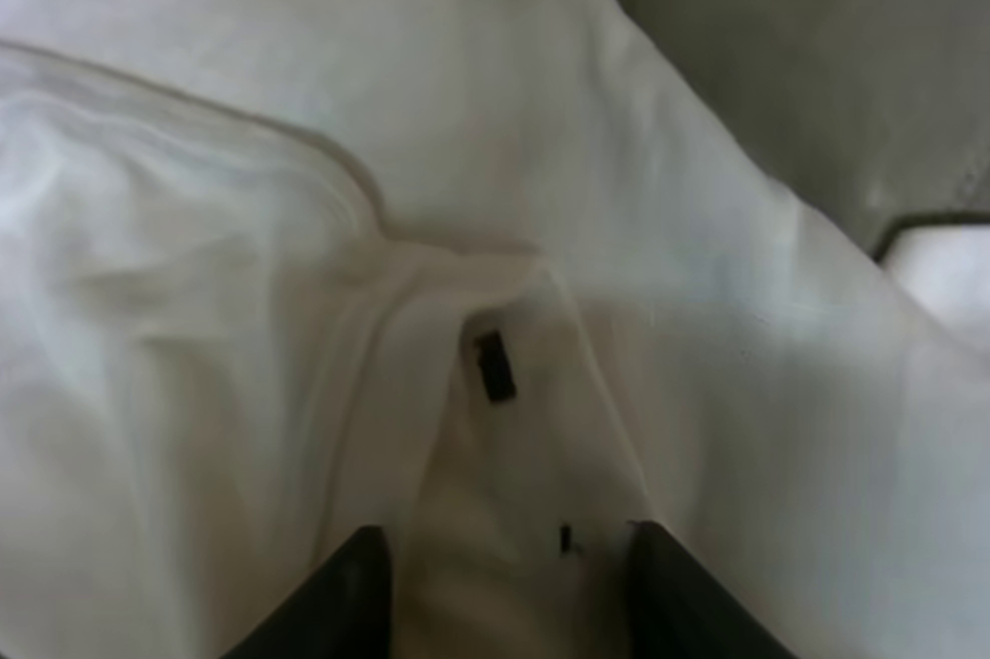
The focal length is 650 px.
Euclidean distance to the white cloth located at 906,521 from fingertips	5.5 cm
